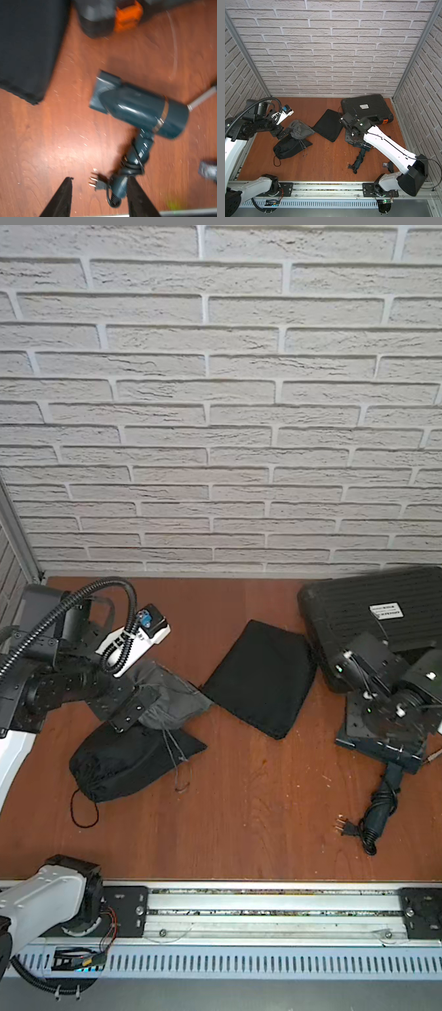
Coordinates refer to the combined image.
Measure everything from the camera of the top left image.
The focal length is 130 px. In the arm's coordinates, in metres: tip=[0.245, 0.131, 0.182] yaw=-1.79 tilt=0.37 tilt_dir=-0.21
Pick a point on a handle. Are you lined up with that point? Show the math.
Handle: at (141, 152)
Spot straight below the gripper: (101, 129)
Error right in the image ~ 0.073 m
Error up in the image ~ -0.027 m
Image right, in the arm's axes = (cos(yaw), sin(yaw)) = (cos(-1.79), sin(-1.79)) = (-0.217, -0.976)
Image up, in the arm's axes = (-sin(yaw), cos(yaw)) = (0.976, -0.217)
Move = error right * image right + error up * image up = 0.073 * (-0.217, -0.976) + (-0.027) * (0.976, -0.217) = (-0.042, -0.065) m
New position = tip + move = (0.245, 0.131) + (-0.042, -0.065) = (0.203, 0.066) m
Length of the move = sqrt((-0.042)**2 + (-0.065)**2) = 0.077 m
Lined up (within 0.02 m)? 0.077 >= 0.02, so no
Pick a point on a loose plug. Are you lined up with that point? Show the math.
Loose plug: at (101, 185)
Spot straight below the gripper: (101, 129)
Error right in the image ~ 0.003 m
Error up in the image ~ -0.114 m
Image right, in the arm's axes = (cos(yaw), sin(yaw)) = (cos(-1.79), sin(-1.79)) = (-0.217, -0.976)
Image up, in the arm's axes = (-sin(yaw), cos(yaw)) = (0.976, -0.217)
Move = error right * image right + error up * image up = 0.003 * (-0.217, -0.976) + (-0.114) * (0.976, -0.217) = (-0.112, 0.022) m
New position = tip + move = (0.245, 0.131) + (-0.112, 0.022) = (0.133, 0.153) m
Length of the move = sqrt((-0.112)**2 + 0.022**2) = 0.114 m
Lined up (within 0.02 m)? 0.114 >= 0.02, so no
